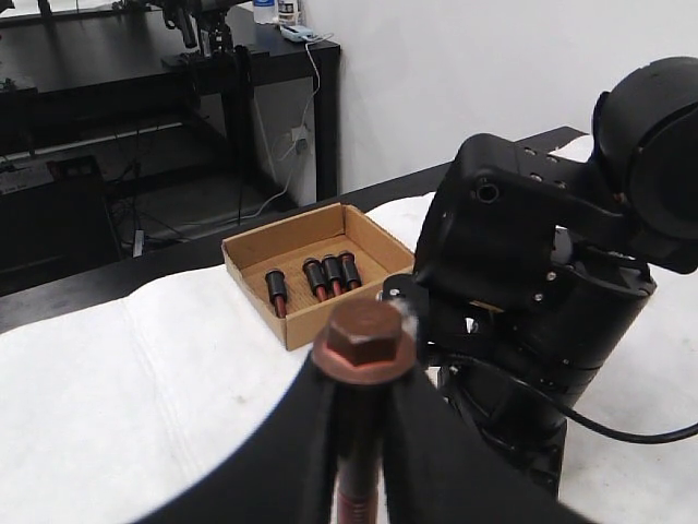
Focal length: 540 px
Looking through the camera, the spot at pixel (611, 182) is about 0.241 m away.
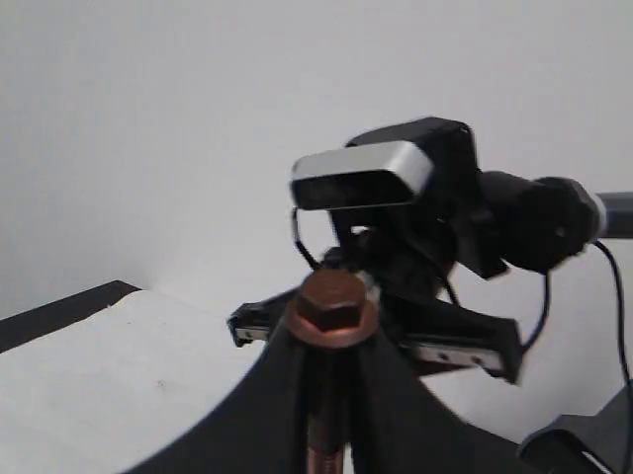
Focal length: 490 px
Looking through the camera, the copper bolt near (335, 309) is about 0.095 m away.
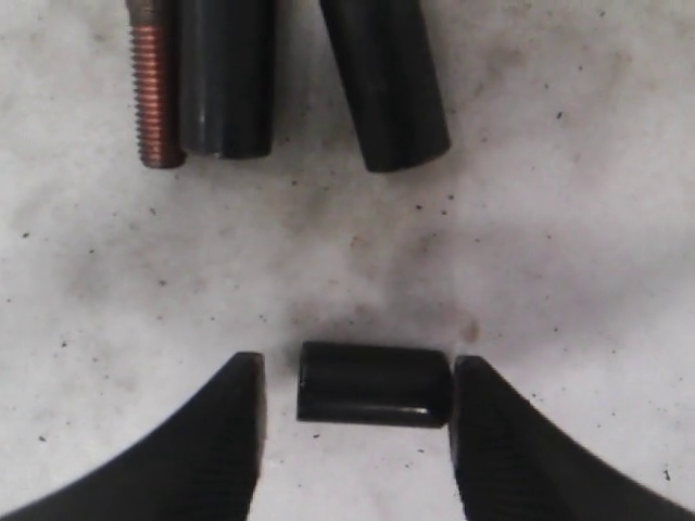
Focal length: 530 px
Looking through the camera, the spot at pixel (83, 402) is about 0.131 m away.
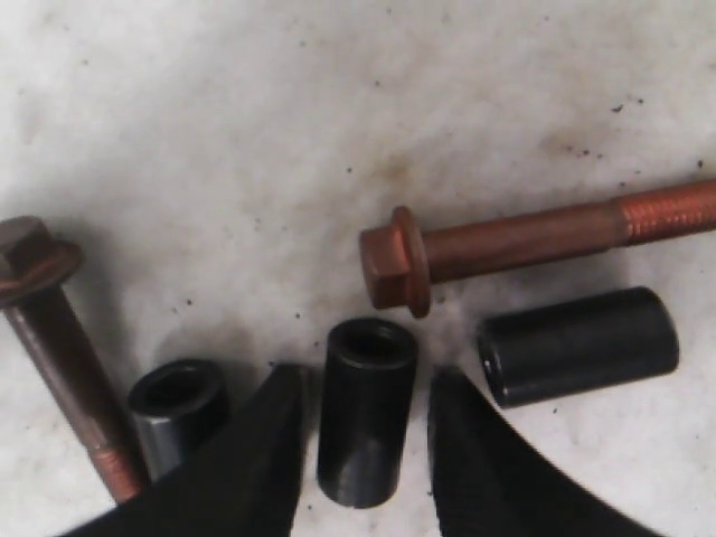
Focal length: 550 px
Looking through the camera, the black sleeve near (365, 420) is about 0.105 m away.
